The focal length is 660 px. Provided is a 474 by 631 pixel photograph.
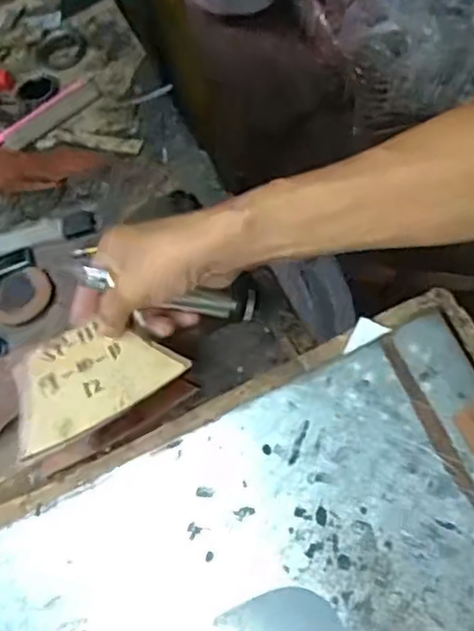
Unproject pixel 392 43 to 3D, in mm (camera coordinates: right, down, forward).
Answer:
(369, -640, 1534)

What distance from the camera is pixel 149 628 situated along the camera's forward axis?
459mm

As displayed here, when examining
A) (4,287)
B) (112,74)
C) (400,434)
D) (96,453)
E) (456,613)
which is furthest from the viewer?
(112,74)

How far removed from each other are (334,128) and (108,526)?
1.348 meters

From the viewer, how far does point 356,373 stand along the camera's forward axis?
0.490 metres

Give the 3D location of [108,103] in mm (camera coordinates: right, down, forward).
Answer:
(-137, -232, 751)

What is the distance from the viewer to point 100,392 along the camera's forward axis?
1.636 feet

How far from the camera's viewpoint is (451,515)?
1.439 feet

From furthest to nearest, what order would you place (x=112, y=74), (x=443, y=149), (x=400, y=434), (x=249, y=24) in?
(x=249, y=24) > (x=112, y=74) > (x=400, y=434) > (x=443, y=149)

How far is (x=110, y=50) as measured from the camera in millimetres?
801

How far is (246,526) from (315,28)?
5.652 ft

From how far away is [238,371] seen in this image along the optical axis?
556 mm

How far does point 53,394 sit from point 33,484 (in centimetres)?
9.4

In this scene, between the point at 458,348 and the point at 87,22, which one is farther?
the point at 87,22

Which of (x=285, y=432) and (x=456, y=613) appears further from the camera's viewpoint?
(x=285, y=432)

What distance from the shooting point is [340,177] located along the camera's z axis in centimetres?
40.1

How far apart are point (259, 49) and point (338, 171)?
1769mm

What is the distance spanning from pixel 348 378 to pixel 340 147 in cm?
126.6

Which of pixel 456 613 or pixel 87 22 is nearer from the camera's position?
pixel 456 613

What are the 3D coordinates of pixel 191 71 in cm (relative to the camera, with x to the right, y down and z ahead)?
(-9.4, -54.3, 150.4)

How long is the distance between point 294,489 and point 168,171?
0.348 m

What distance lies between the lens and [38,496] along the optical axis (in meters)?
0.528

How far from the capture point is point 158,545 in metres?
0.482
